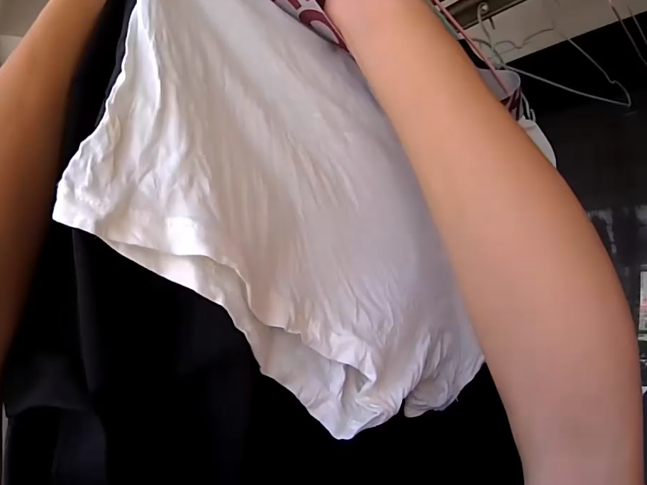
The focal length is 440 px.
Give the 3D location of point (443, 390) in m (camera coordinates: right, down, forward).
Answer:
(0.083, 0.095, 0.271)

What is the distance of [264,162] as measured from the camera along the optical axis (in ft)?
0.713

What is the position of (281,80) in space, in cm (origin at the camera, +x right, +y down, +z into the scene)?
(-2.1, -9.2, 23.8)

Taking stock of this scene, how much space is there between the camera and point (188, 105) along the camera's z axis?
0.182 meters

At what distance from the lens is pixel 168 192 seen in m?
0.166

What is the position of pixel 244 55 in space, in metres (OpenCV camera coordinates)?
(-0.041, -0.107, 0.231)

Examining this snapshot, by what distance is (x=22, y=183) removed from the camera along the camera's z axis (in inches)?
6.39

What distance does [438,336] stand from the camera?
0.274 metres

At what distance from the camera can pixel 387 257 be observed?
0.253m

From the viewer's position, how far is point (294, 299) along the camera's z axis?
8.16 inches

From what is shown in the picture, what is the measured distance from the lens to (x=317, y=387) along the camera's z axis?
0.704 ft

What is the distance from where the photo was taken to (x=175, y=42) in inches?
7.52

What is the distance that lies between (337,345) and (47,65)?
0.684 ft

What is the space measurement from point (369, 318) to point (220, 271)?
0.092m
